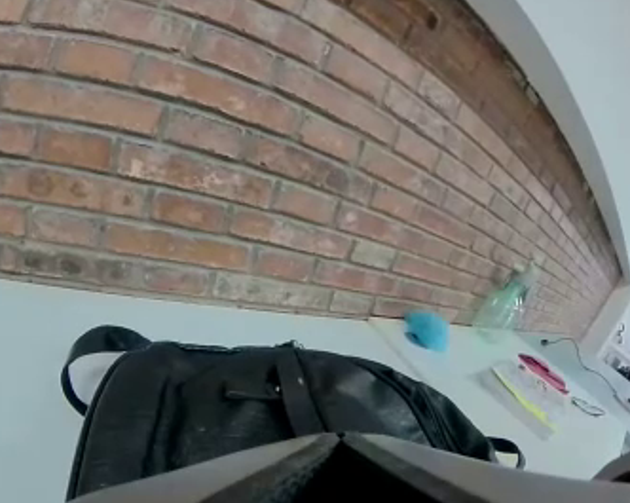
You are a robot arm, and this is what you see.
the backpack at pixel (x=260, y=399) depth from viewpoint (centimetres):
18.6
pixel (x=416, y=65) z distance from camera (centimetres):
47.6
pixel (x=203, y=353) depth estimate (centimetres):
22.3
dist the backpack at pixel (x=260, y=399) to pixel (x=203, y=353) (centimetres):
6.9
nearer the camera, pixel (x=287, y=374) or pixel (x=539, y=386):
pixel (x=287, y=374)
